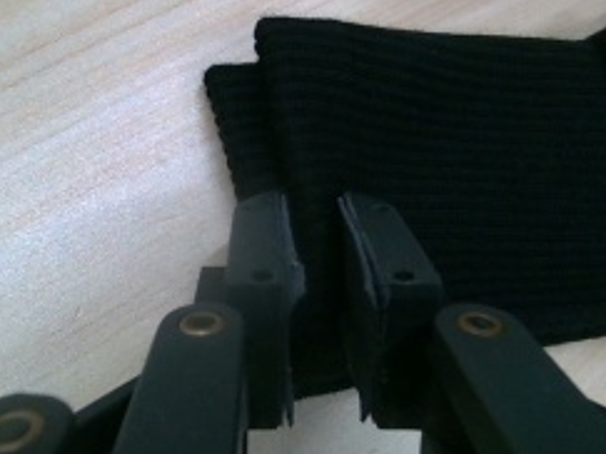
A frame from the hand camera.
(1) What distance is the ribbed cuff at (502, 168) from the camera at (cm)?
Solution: 12.9 cm
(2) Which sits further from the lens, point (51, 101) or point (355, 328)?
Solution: Point (51, 101)
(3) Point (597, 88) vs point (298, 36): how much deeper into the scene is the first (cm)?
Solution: 5.2 cm
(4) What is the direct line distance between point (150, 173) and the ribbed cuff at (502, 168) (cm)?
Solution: 8.0 cm
